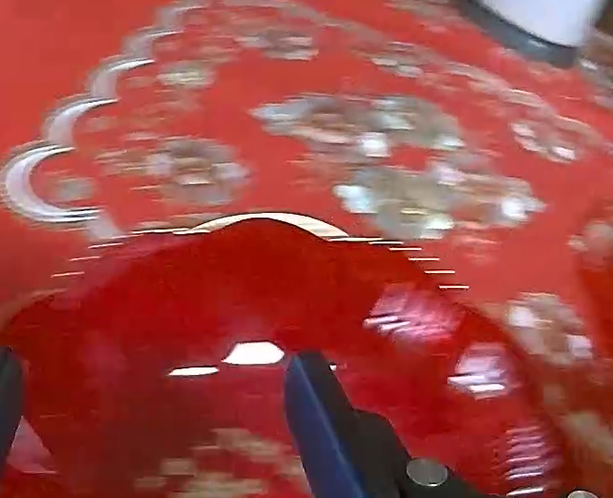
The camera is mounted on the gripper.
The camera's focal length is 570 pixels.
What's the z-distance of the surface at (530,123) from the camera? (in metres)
0.389 metres, roughly.
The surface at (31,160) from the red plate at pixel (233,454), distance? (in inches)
roughly 6.4 inches
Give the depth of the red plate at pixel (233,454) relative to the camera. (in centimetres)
Its depth is about 18.4 centimetres.
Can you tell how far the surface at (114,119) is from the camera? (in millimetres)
Looks like 275 millimetres.
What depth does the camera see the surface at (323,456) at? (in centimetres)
9.5 centimetres or so.
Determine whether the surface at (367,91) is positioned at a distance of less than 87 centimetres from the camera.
yes
